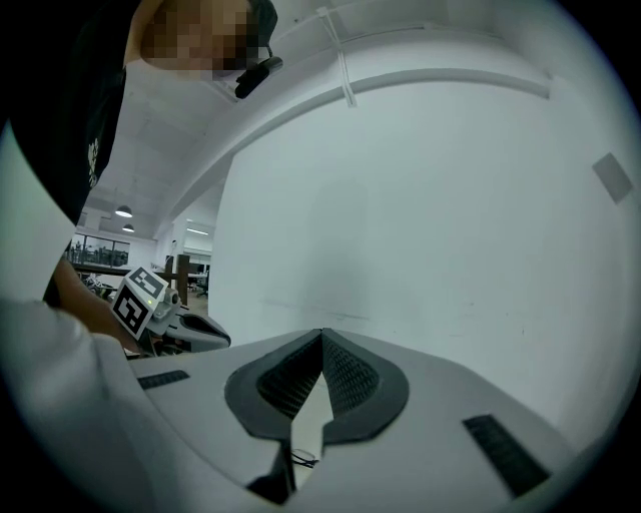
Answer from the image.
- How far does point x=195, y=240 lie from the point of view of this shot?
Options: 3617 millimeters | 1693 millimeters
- 3617 millimeters
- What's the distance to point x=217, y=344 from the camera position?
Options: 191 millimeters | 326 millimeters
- 191 millimeters
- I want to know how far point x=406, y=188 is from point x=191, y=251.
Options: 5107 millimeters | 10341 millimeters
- 5107 millimeters
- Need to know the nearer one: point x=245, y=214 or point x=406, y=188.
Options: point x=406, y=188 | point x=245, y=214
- point x=406, y=188
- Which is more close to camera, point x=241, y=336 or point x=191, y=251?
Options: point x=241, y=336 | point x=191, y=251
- point x=241, y=336
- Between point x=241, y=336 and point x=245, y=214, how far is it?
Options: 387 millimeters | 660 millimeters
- 660 millimeters
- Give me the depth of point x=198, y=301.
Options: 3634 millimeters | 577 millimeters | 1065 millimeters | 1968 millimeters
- 3634 millimeters
